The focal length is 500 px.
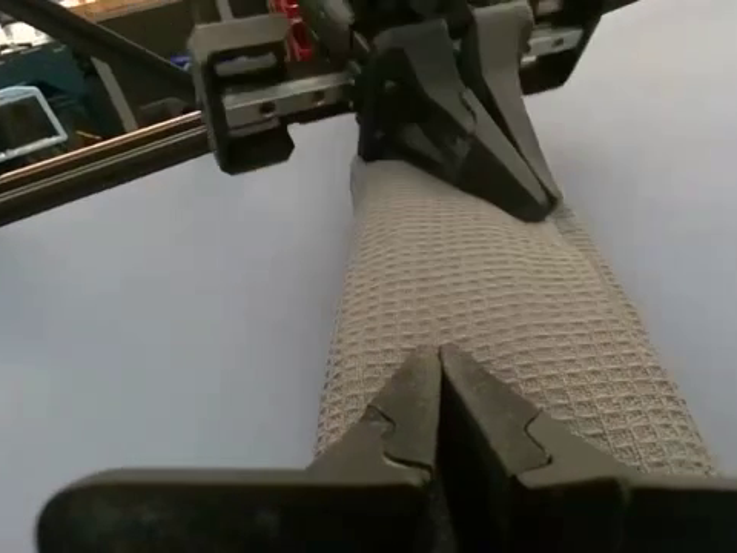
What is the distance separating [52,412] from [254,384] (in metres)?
0.070

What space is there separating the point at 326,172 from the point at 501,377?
0.603 ft

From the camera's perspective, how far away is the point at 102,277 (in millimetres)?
231

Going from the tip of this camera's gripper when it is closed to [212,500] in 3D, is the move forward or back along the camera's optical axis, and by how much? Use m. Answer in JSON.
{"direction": "back", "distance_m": 0.074}

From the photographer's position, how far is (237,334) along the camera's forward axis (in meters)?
0.174

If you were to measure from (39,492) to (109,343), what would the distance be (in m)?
0.060

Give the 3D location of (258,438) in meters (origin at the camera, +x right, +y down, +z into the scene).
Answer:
(-0.029, 0.044, 0.135)

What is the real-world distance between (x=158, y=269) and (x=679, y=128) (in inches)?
9.47

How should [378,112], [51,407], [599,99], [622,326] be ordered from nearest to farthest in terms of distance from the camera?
[622,326] < [51,407] < [378,112] < [599,99]

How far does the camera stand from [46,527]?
0.119ft

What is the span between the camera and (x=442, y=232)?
155mm

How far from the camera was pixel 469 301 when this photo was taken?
0.126 meters

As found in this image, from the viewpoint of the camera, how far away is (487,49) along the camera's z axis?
18.5 cm

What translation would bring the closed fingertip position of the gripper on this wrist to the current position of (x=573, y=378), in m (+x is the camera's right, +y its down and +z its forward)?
(0.029, 0.003, -0.004)

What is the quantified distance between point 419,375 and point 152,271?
173mm

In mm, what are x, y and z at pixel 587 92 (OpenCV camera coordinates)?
(122, -102, 271)

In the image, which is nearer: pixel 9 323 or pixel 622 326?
pixel 622 326

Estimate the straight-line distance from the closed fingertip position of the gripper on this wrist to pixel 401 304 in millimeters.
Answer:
24

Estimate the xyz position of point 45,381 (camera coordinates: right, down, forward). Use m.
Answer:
(-0.113, 0.037, 0.178)

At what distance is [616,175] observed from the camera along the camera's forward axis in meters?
0.197

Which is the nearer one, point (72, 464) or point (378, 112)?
point (72, 464)

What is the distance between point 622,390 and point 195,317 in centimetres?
14.6

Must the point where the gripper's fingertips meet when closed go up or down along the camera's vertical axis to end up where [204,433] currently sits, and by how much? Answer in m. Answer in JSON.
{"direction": "down", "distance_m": 0.025}

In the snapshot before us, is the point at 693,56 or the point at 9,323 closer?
the point at 9,323

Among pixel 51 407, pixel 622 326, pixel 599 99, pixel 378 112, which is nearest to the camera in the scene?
pixel 622 326

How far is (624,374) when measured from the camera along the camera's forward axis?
10.6 centimetres

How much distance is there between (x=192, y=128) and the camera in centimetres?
37.4
